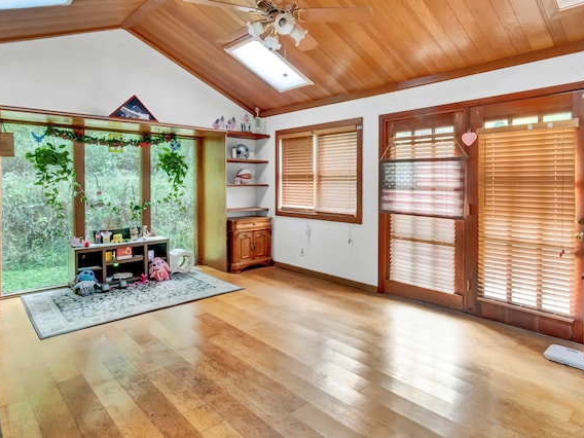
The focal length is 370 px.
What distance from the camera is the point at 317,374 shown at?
2.74 metres

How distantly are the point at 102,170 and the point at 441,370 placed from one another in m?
4.84

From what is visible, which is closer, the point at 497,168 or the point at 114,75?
the point at 497,168

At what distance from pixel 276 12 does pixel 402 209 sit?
270cm

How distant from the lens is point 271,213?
630 centimetres

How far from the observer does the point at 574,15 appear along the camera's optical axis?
296 centimetres

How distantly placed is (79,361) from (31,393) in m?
0.45

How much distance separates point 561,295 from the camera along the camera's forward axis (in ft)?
11.0

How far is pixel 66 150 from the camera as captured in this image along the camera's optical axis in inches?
193

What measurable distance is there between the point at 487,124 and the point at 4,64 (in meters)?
5.15

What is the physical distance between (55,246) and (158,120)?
85.7 inches

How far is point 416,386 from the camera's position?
259 centimetres

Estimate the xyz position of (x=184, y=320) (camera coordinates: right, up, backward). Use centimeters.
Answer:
(-110, -104, -382)

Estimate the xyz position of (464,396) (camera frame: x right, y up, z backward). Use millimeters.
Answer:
(1135, -1169, -2461)

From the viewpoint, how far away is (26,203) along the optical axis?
4654mm

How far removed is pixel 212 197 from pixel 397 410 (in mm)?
4447

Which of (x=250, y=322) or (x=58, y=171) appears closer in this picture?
(x=250, y=322)

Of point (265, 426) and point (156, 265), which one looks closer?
point (265, 426)

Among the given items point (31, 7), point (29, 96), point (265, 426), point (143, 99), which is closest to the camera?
point (265, 426)

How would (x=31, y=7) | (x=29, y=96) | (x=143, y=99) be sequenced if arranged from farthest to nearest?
(x=143, y=99) → (x=29, y=96) → (x=31, y=7)

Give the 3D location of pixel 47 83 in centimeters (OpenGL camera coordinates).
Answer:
(-284, 157, -431)

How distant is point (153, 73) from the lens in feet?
17.0

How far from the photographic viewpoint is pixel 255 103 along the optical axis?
20.0 feet
